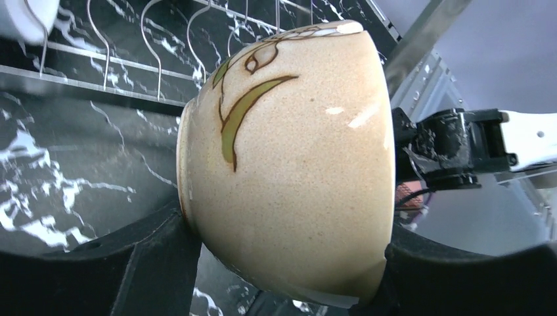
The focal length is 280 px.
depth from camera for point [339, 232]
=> It's about 7.4 cm away.
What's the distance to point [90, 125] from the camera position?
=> 24.3 cm or so.
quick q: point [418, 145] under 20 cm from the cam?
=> no
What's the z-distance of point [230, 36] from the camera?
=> 33.0 cm.
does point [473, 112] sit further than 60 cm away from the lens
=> no
